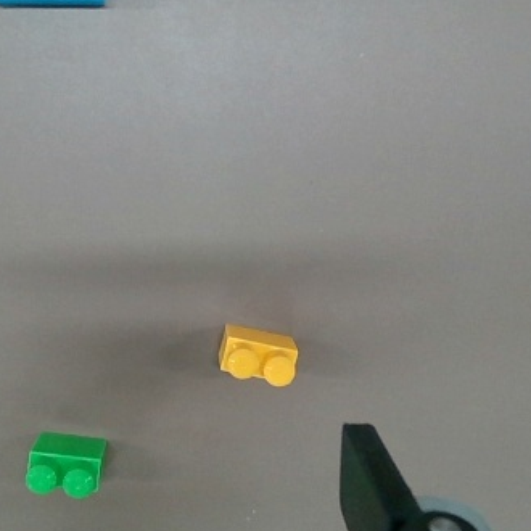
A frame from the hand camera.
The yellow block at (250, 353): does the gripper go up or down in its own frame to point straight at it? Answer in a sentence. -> In gripper coordinates, pointing straight at the yellow block at (250, 353) requires the gripper to move down.
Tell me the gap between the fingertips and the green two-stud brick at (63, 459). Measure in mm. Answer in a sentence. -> The separation between the fingertips and the green two-stud brick at (63, 459) measures 417mm.
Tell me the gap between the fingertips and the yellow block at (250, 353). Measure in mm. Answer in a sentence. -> The separation between the fingertips and the yellow block at (250, 353) measures 370mm.
